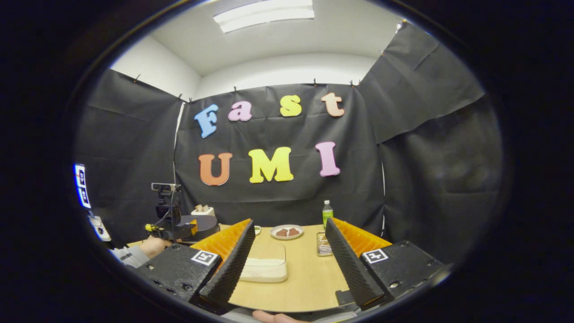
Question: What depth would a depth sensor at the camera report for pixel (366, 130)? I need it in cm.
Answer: approximately 113.2 cm

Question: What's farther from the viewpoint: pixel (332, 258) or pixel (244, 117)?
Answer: pixel (244, 117)

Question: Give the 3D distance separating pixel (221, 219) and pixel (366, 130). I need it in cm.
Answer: approximately 154.8 cm

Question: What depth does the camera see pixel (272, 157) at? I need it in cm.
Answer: approximately 120.7 cm

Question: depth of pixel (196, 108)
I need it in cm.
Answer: approximately 125.1 cm

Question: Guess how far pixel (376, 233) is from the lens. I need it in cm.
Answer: approximately 94.7 cm

